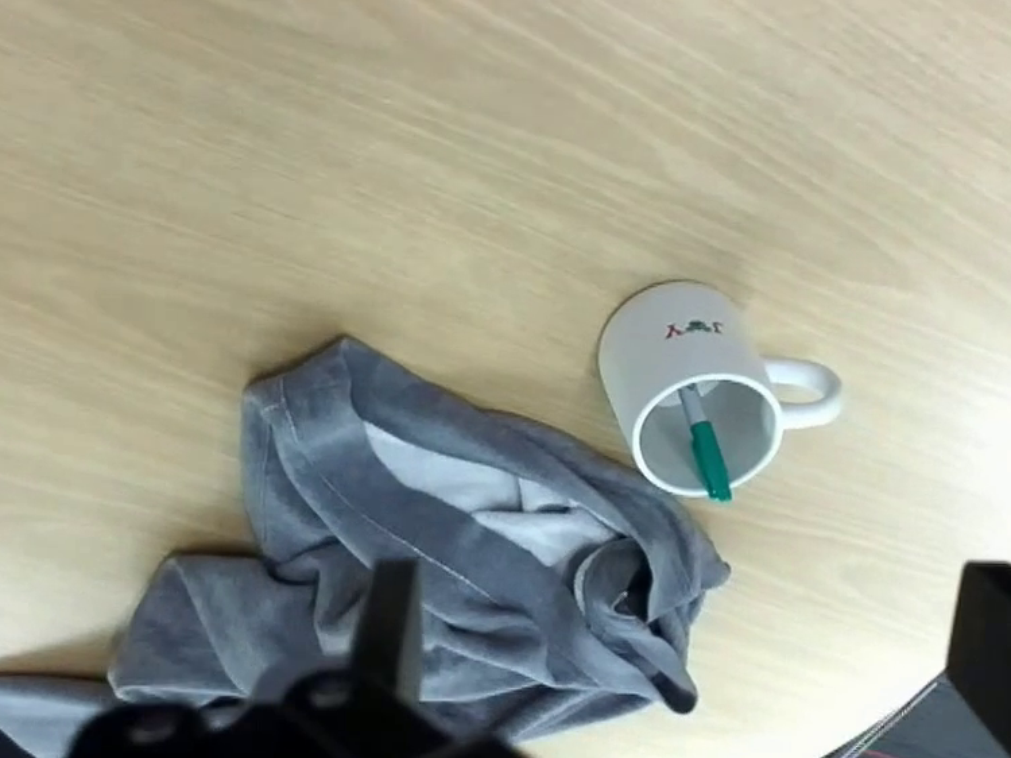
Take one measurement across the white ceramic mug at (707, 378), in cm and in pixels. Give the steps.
True size: about 13.1 cm
Endpoints: (645, 289), (767, 464)
Size in pixels = sqrt((767 - 645)^2 + (464 - 289)^2) = 213 px
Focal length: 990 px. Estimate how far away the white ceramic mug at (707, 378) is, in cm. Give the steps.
Depth = focal length * true size / size in pixels = 990 * 13.1 / 213 = 60.9 cm
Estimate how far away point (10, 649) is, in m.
0.78
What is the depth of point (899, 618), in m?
0.82
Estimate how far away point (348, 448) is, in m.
0.65
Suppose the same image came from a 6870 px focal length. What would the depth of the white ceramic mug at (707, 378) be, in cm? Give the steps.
Depth = focal length * true size / size in pixels = 6870 * 13.1 / 213 = 422.5 cm
